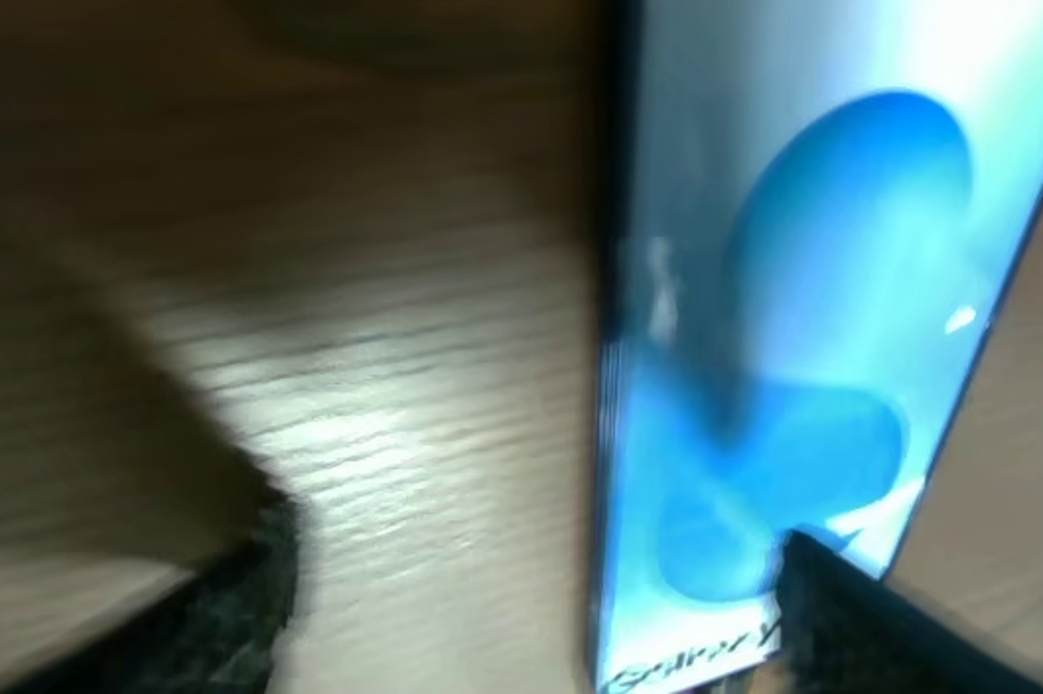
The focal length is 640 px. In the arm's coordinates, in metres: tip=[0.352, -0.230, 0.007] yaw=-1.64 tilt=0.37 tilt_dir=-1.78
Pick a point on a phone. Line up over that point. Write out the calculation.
Phone: pixel (840, 115)
Where the gripper would land: (500, 505)
Error right in the picture ≈ 0.042 m
Error up in the picture ≈ 0.062 m
Picture right, in the arm's axes = (cos(yaw), sin(yaw)) = (cos(-1.64), sin(-1.64)) = (-0.069, -0.998)
Picture up, in the arm's axes = (-sin(yaw), cos(yaw)) = (0.998, -0.069)
Move = error right × picture right + error up × picture up = 0.042 × (-0.069, -0.998) + 0.062 × (0.998, -0.069) = (0.059, -0.046) m
New position = tip + move = (0.352, -0.230) + (0.059, -0.046) = (0.411, -0.276) m
Distance to move = √(0.059² + (-0.046)²) = 0.075 m
Already lined up (within 0.02 m)? 0.075 ≥ 0.02, so no
